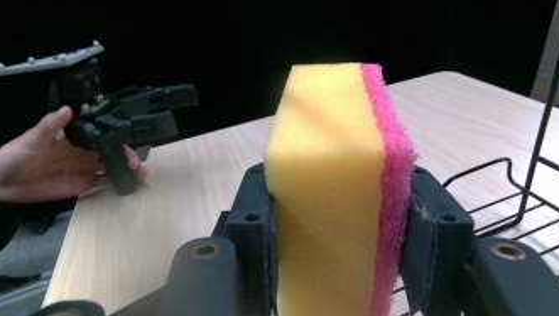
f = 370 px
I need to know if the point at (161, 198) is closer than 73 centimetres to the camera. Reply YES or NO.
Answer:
YES.
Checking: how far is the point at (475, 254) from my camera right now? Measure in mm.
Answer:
65 millimetres.
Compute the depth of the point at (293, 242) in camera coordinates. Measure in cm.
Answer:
7.9 centimetres.
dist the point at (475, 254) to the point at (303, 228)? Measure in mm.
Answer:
34 millimetres.
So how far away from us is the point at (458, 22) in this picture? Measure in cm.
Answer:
101.2 centimetres.
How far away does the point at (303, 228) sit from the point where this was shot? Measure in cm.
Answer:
7.7 centimetres.
